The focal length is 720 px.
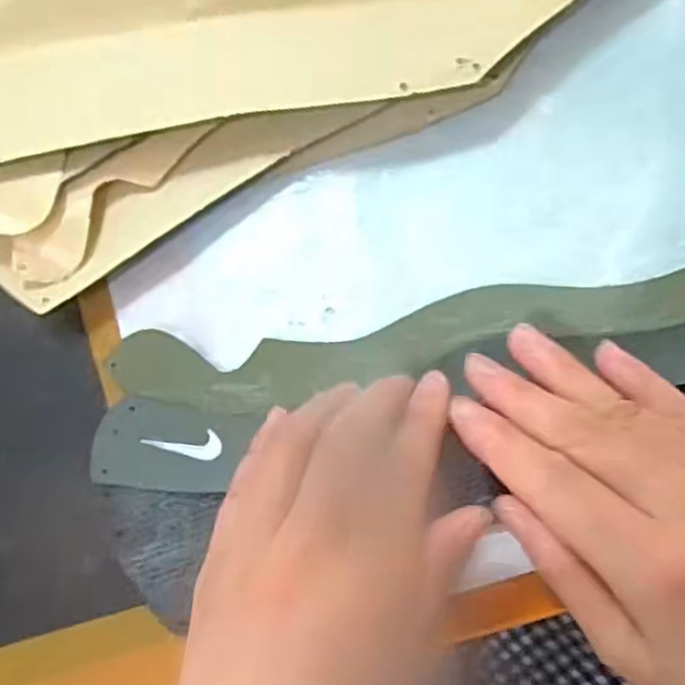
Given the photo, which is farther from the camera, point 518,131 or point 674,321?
point 518,131

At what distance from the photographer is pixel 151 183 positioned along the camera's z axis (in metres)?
0.298

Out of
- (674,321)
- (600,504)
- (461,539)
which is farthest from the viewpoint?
(674,321)

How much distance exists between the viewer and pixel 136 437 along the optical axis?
0.920 ft

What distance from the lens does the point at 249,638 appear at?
19.7 cm

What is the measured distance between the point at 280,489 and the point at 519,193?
0.481ft

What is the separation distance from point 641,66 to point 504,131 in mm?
54

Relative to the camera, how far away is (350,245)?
0.291 m

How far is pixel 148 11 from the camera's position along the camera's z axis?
11.77 inches

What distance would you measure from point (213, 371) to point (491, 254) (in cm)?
11.5

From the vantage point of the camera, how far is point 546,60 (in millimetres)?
293

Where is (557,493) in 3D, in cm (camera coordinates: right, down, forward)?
(6.1, 4.4, 19.9)

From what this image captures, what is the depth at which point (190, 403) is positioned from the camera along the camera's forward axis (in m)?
0.282

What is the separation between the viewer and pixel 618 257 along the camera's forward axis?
268 mm

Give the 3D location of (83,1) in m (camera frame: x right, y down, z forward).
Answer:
(-0.095, -0.122, 0.301)

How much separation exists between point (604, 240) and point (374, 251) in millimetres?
86

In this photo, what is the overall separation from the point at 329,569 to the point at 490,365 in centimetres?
8.8

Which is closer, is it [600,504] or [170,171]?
[600,504]

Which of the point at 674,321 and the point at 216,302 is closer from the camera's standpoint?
the point at 674,321

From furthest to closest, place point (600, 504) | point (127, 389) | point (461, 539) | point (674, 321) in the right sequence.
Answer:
point (127, 389)
point (674, 321)
point (461, 539)
point (600, 504)

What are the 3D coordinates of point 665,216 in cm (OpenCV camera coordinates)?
(11.8, -4.3, 26.9)

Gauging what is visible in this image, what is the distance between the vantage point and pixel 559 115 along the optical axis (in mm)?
288

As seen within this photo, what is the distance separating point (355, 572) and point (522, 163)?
0.170m
